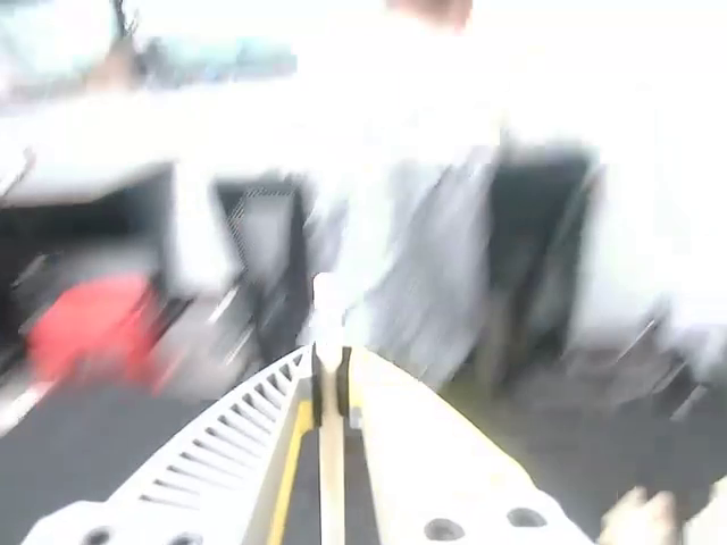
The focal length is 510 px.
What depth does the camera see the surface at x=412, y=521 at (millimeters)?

That's 76 millimeters.

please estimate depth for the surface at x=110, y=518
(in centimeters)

7.2 centimeters from the camera.

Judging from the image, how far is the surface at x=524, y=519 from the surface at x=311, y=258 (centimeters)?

Approximately 56.2 centimeters.

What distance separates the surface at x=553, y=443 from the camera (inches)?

18.9 inches, roughly.

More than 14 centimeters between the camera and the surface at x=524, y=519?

no

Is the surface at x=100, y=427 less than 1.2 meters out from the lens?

yes

